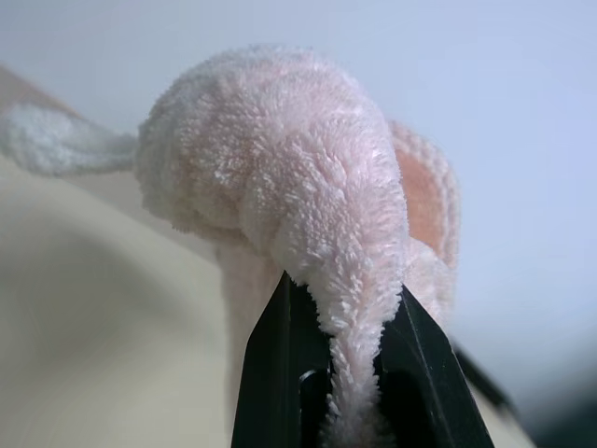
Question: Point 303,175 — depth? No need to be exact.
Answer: Roughly 0.07 m

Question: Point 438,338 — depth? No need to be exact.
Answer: Roughly 0.06 m

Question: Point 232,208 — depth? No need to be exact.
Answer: Roughly 0.08 m

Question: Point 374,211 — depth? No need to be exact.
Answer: Roughly 0.07 m

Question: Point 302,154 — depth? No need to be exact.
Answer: Roughly 0.07 m

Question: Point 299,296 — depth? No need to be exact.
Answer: Roughly 0.07 m

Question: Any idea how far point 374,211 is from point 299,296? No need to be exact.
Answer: Roughly 0.02 m

